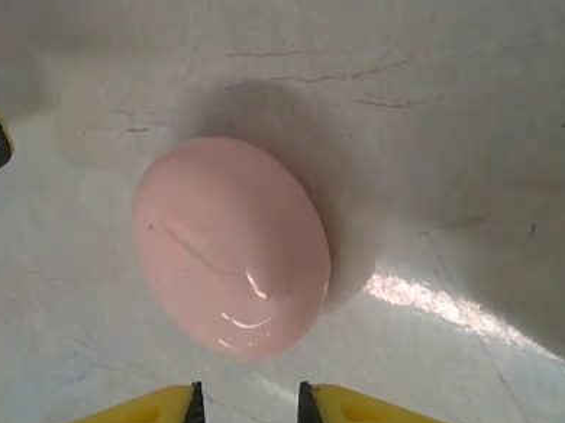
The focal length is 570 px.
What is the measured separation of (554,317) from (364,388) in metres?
0.046

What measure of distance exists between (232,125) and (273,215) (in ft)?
0.099

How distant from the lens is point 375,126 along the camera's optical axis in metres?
0.105

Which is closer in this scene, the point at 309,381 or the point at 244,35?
the point at 244,35

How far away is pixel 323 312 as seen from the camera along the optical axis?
127 millimetres

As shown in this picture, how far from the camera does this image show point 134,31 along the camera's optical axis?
0.449 ft

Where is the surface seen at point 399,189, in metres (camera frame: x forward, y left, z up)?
(0.106, -0.021, 0.004)

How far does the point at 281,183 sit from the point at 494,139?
39mm

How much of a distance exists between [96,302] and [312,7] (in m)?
0.131

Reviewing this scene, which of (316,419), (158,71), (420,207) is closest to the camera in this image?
(316,419)

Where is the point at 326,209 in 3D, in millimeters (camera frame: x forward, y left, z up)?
(118, -9, 0)

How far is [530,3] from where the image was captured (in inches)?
3.27

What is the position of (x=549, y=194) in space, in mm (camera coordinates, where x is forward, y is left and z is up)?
(90, -41, 3)

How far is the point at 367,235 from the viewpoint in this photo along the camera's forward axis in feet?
0.372

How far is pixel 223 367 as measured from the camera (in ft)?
0.516

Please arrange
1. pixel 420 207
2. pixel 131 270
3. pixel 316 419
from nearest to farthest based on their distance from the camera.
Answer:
pixel 316 419
pixel 420 207
pixel 131 270

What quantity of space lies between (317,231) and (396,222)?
1.5 centimetres

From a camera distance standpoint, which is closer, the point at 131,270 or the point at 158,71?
the point at 158,71

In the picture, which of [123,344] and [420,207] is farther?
[123,344]

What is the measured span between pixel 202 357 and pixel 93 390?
78 millimetres

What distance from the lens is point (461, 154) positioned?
3.80 inches

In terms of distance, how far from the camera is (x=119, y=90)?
147 millimetres

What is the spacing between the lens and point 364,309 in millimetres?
120
